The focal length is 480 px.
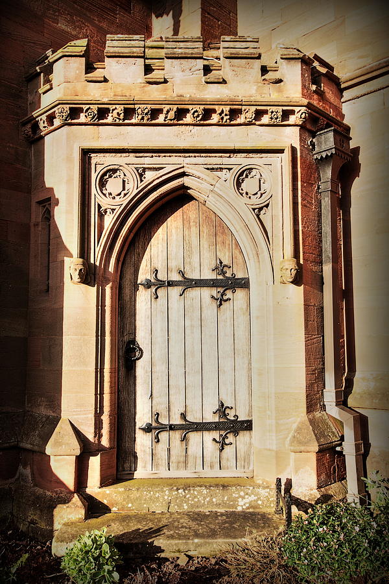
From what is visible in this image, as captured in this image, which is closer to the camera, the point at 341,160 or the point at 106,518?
the point at 106,518

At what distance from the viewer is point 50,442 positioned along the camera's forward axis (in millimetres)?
4594

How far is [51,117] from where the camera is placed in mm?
5098

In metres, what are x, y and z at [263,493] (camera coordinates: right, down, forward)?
(0.66, 1.92, 4.62)

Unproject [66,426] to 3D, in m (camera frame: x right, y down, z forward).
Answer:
(-1.23, 1.29, 4.63)

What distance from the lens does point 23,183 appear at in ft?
17.7

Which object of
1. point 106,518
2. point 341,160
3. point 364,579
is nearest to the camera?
point 364,579

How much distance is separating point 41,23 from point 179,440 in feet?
17.0

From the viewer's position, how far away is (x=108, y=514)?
4.52m

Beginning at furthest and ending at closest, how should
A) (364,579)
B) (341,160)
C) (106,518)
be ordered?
(341,160) → (106,518) → (364,579)

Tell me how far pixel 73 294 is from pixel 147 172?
4.79 ft

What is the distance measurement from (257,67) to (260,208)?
1445 mm

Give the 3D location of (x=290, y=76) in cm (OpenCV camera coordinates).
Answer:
(100, -224, 502)

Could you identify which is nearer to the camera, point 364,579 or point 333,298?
point 364,579

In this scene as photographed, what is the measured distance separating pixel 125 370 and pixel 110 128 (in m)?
2.48

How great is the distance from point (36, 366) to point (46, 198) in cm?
178

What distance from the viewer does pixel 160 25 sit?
7.49m

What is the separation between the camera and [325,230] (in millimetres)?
5148

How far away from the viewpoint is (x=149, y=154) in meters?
4.98

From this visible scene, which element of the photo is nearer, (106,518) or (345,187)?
(106,518)

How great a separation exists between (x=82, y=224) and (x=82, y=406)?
70.7 inches

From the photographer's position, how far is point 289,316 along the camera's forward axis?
191 inches

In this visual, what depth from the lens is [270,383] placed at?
4.80m
